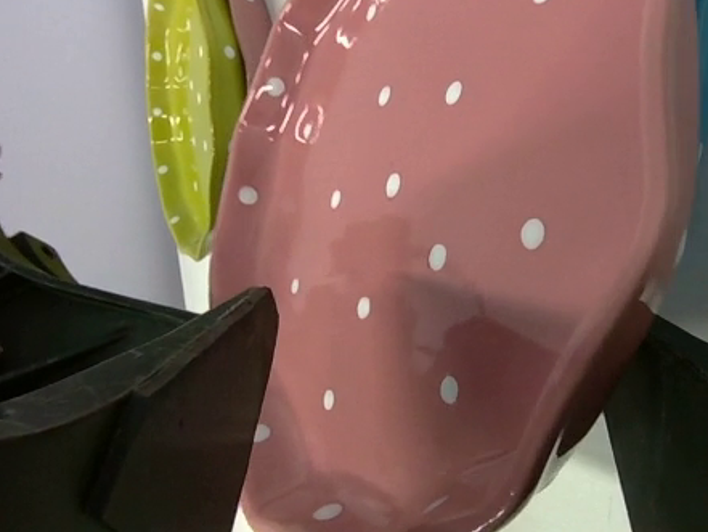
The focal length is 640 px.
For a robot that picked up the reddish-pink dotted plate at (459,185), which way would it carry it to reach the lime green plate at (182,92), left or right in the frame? left
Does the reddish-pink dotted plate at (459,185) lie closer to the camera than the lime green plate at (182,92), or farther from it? closer
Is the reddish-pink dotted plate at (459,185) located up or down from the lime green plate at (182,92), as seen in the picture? down
